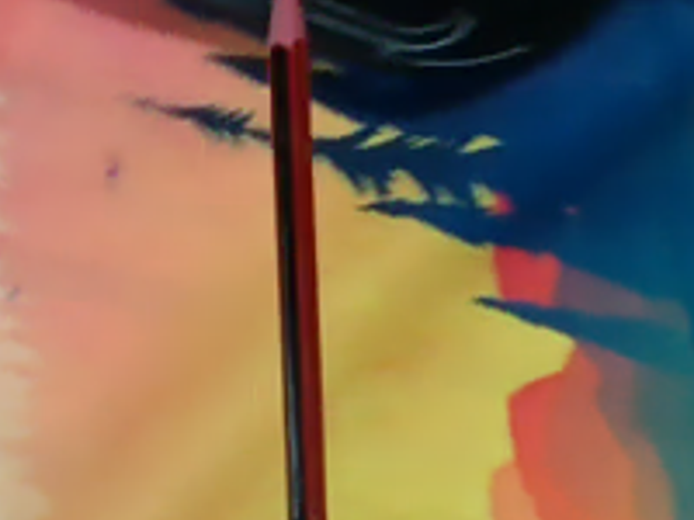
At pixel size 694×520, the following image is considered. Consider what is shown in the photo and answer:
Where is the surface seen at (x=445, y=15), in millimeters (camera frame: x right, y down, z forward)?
(22, -54, 346)

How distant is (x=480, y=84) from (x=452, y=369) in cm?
6.5

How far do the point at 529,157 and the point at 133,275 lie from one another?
9.4 cm

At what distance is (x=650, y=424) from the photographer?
367 millimetres

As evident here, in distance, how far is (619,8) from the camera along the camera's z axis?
355mm

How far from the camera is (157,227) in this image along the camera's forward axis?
35.4 cm

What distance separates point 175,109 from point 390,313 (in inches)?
2.66

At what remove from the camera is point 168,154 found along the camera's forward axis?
0.353 m

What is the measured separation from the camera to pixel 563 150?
1.179 ft

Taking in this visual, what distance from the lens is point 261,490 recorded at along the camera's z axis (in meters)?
0.359

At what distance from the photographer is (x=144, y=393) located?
0.355 m

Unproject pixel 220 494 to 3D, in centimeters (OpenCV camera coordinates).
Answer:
(-2.9, 5.3, 35.8)

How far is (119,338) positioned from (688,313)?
131 millimetres

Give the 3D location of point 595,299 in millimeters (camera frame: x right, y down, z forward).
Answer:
(57, 9, 364)

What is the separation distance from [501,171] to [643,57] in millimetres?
42

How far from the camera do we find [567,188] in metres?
0.361

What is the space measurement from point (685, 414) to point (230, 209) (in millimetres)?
116

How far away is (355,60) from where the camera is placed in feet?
1.159
